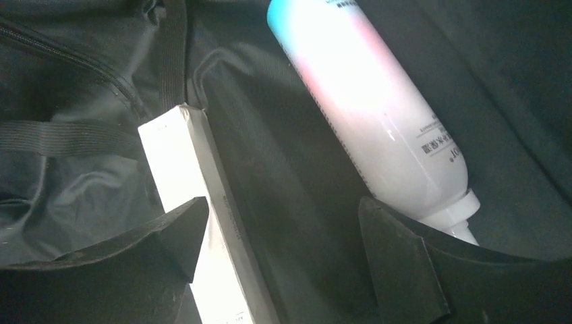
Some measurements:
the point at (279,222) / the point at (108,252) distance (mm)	97
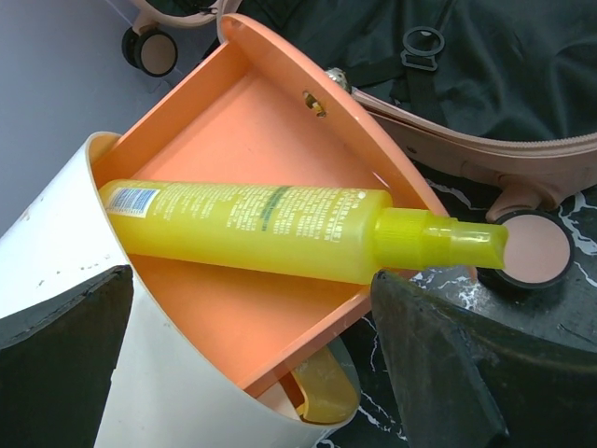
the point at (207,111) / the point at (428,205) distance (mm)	178
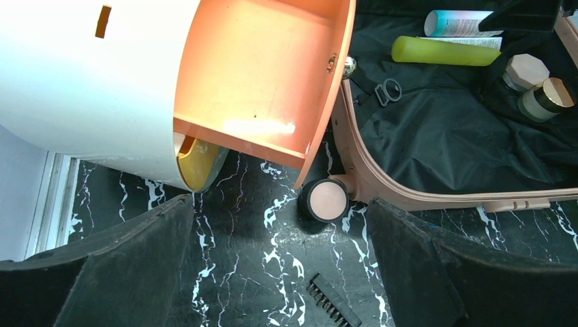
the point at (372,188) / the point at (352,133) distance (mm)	69
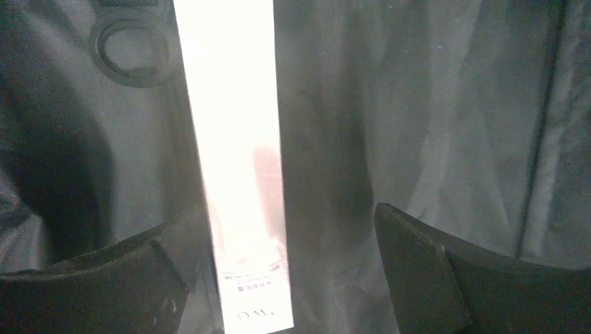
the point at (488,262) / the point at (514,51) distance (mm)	129
